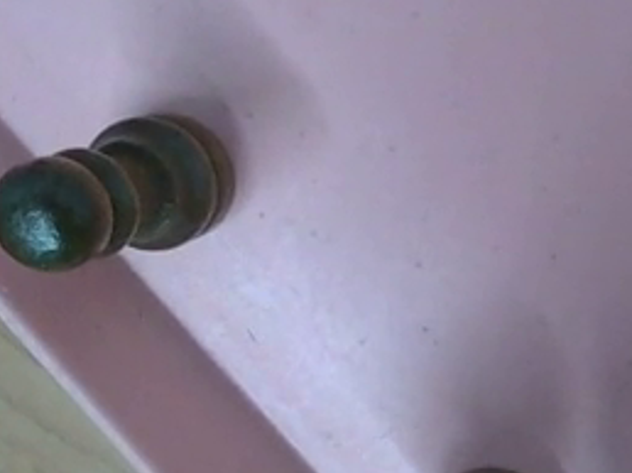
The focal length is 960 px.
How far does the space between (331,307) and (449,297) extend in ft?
0.046

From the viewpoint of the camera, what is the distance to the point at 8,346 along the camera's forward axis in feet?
0.433

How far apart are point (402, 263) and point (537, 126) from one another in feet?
0.070

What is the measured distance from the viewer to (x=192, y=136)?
10.9 centimetres

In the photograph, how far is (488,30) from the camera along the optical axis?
0.099 meters

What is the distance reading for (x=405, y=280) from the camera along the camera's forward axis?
10.8cm

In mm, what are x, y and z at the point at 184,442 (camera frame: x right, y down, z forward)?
(-15, 24, 114)

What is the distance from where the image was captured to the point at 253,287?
4.51 inches

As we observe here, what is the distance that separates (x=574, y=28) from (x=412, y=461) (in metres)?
0.053

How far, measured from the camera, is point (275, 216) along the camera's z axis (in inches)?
4.40

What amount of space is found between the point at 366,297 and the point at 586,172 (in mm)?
29

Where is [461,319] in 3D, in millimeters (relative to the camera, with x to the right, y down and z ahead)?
(16, 9, 106)

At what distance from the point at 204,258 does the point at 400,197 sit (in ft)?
0.083

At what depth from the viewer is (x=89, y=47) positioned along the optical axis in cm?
11.5

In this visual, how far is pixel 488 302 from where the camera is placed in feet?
0.343

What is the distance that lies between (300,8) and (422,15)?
0.014m

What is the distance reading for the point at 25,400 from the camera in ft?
0.436

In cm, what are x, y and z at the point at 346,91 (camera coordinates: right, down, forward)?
(0.4, -1.6, 10.6)
